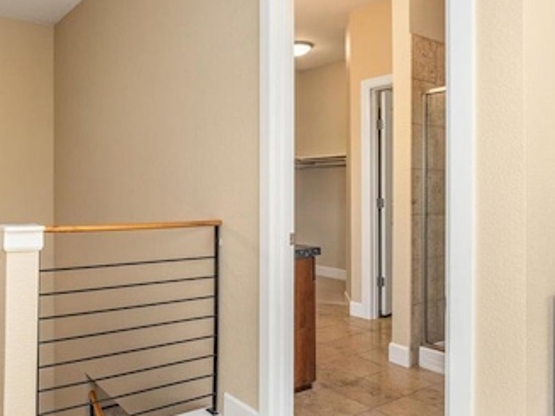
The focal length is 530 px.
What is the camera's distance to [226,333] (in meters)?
2.63

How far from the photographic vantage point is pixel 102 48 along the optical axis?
3910mm

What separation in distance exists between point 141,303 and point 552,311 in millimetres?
2338

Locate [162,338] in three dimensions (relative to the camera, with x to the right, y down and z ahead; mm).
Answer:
(-697, 780, 3080)

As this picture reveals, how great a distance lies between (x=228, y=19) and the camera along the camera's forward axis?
2603mm

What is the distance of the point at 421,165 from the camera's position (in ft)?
12.2

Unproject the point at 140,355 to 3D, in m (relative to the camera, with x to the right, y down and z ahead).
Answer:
(-0.89, 0.95, 3.29)

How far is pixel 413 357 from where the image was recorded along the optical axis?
3641 mm

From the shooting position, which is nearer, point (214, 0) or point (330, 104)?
point (214, 0)

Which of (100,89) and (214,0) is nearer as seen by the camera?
(214,0)

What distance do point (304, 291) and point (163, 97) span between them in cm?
143

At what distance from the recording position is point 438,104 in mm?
3776

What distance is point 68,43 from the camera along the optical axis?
4574mm

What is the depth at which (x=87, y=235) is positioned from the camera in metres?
4.33

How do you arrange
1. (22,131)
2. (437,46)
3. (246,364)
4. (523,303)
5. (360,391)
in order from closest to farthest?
(523,303)
(246,364)
(360,391)
(437,46)
(22,131)

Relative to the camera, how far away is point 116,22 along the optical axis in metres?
3.69

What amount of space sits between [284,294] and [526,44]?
51.6 inches

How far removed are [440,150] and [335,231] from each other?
11.4 ft

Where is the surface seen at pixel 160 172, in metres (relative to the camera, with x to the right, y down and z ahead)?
(-0.73, -0.22, 3.17)

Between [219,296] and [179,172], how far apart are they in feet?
2.56

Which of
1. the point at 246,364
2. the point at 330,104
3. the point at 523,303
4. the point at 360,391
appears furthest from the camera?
the point at 330,104

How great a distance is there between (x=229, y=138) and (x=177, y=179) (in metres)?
0.57

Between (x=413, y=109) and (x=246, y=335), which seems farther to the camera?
(x=413, y=109)
